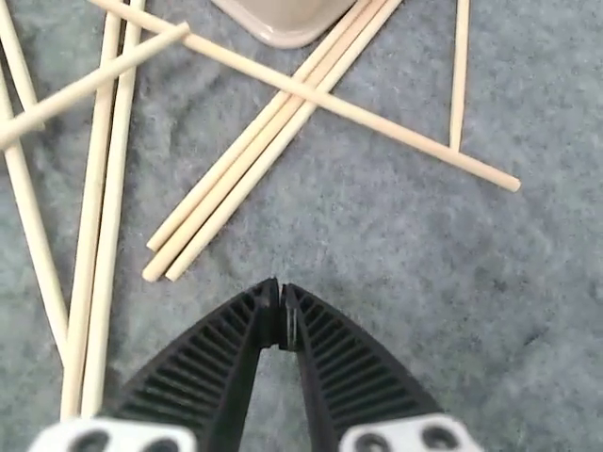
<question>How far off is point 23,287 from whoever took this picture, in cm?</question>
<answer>Roughly 14 centimeters</answer>
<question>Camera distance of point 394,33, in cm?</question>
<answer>Roughly 21 centimeters</answer>
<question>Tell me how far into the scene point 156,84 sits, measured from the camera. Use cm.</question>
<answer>Roughly 18 centimeters</answer>
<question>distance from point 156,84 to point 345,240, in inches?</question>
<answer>Roughly 4 inches</answer>
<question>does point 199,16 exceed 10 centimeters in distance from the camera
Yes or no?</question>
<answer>Yes</answer>
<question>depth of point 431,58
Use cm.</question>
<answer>Roughly 21 centimeters</answer>
